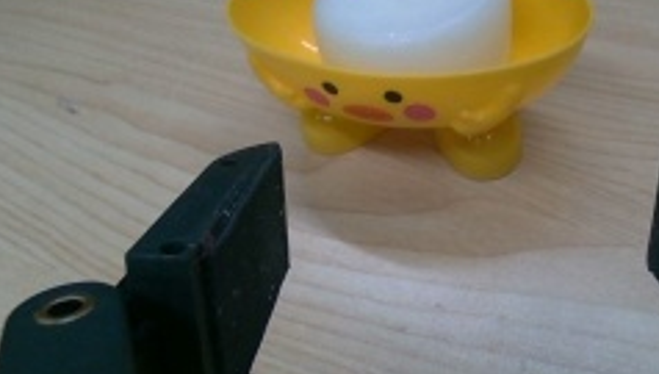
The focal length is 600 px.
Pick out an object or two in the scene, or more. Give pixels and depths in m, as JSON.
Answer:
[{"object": "yellow bowl", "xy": [449, 101], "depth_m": 0.175}]

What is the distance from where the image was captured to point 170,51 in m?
0.31

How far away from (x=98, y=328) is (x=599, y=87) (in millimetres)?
212

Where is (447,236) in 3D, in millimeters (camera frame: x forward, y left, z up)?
(200, -40, -17)

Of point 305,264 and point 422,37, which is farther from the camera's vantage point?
point 305,264

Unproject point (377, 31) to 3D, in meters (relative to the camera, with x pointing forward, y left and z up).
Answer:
(0.179, -0.015, 0.047)

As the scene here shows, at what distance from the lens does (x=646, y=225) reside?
0.18 metres

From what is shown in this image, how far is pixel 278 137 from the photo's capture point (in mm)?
251

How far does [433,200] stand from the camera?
0.692ft

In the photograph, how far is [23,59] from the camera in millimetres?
335

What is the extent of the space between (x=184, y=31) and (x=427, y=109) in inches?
7.10

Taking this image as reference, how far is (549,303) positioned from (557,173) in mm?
52

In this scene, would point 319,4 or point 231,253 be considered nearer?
point 231,253

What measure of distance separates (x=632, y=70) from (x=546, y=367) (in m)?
0.13

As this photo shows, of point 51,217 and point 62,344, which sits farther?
point 51,217

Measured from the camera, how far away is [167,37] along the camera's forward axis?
1.041 ft

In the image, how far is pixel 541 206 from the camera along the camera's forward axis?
19.8 cm

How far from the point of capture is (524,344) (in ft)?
0.56
